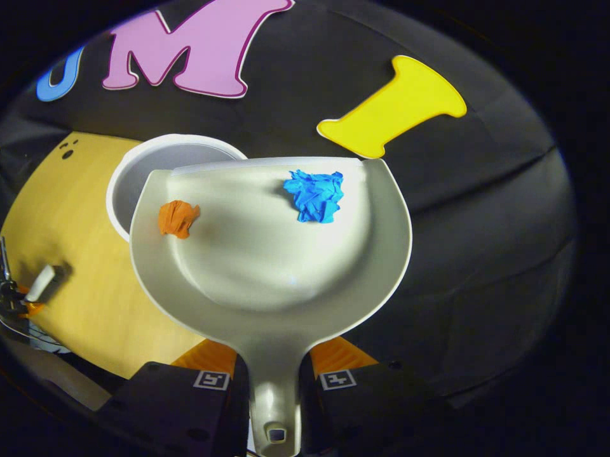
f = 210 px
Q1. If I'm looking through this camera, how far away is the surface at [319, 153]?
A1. 0.424 m

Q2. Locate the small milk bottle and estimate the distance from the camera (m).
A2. not found

